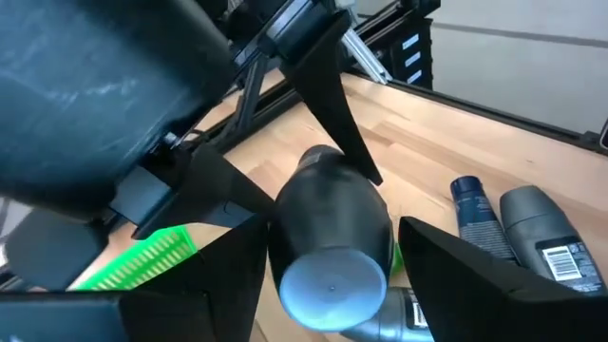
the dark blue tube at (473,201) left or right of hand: Right.
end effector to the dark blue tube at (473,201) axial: 17 cm.
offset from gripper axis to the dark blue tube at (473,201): 15 cm right, 7 cm down.
